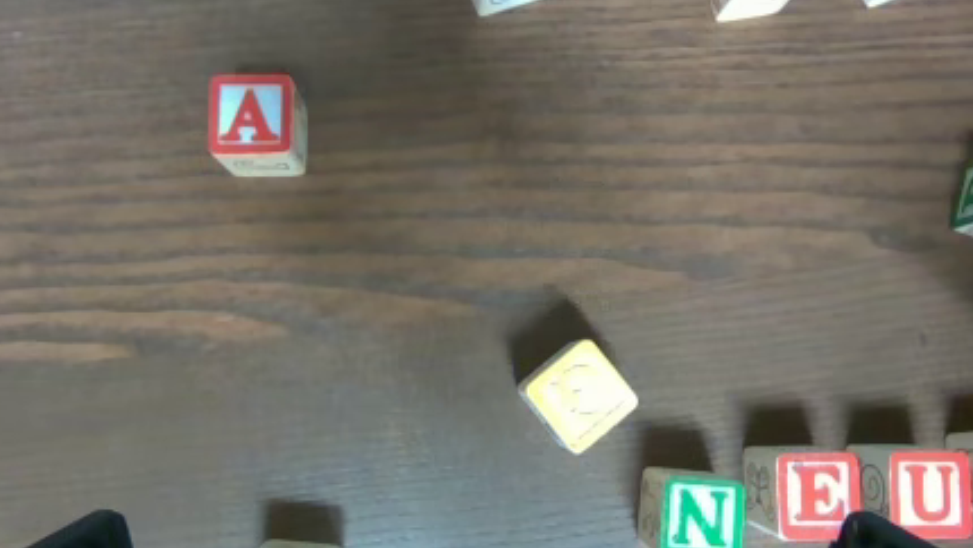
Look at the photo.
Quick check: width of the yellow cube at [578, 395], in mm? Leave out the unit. 31
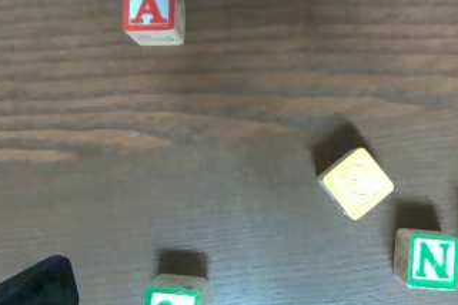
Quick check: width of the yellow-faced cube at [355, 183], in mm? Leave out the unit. 31
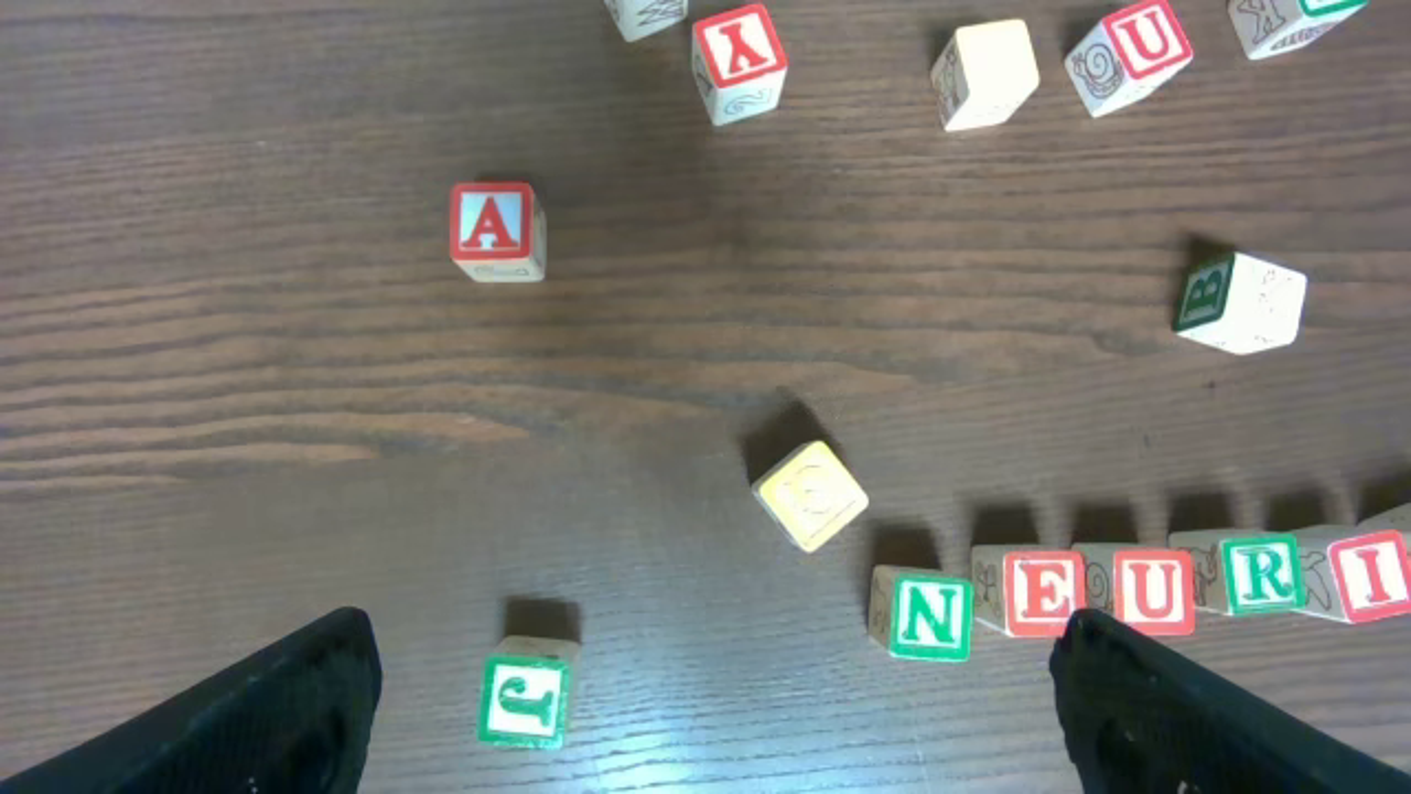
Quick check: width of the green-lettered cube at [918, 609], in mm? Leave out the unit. 37
